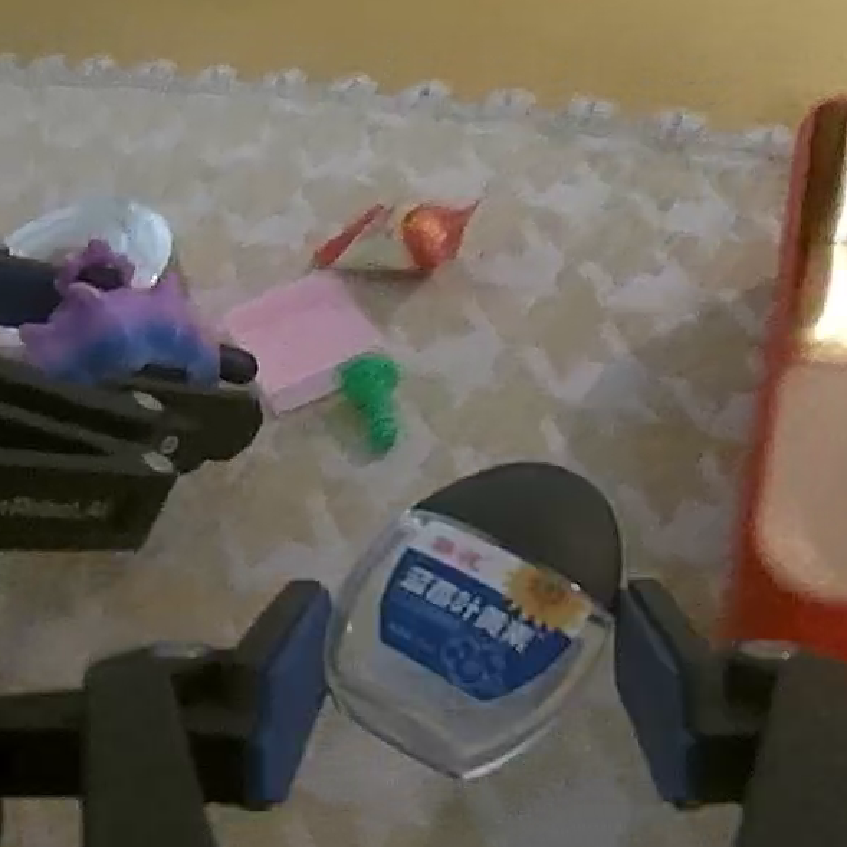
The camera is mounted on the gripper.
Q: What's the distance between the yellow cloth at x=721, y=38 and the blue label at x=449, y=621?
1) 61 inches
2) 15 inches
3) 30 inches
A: 2
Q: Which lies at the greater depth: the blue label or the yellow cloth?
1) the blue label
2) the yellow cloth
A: 2
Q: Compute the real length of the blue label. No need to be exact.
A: 1 inch
